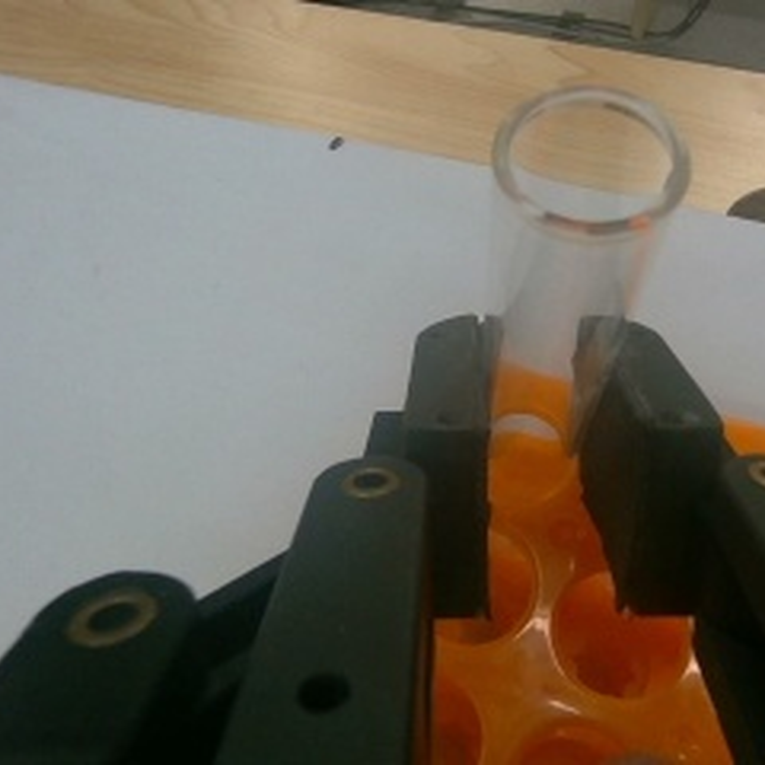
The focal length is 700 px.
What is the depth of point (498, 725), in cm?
9.3
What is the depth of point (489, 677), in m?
0.096
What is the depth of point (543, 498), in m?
0.096
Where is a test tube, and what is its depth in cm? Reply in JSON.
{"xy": [565, 294], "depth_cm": 7.0}
